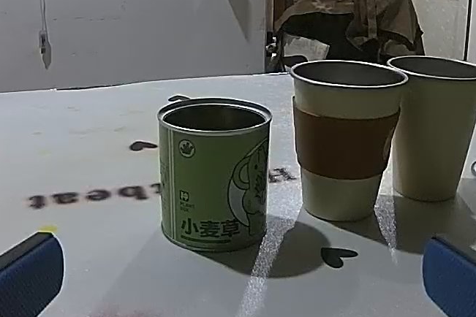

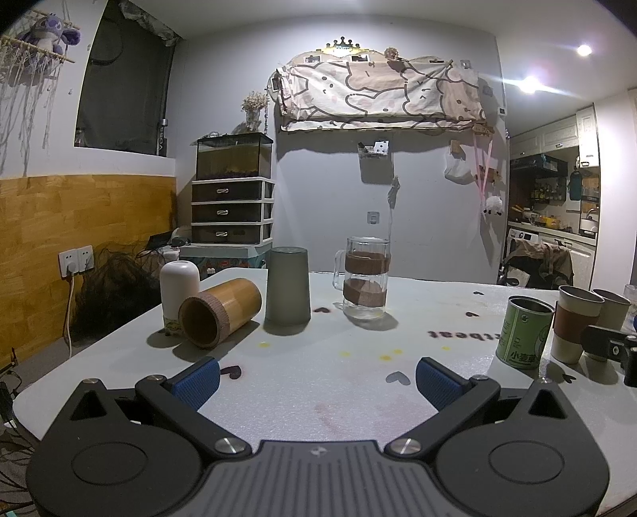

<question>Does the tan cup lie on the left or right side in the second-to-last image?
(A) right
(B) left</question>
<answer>A</answer>
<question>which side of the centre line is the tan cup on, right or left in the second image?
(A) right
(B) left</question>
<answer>B</answer>
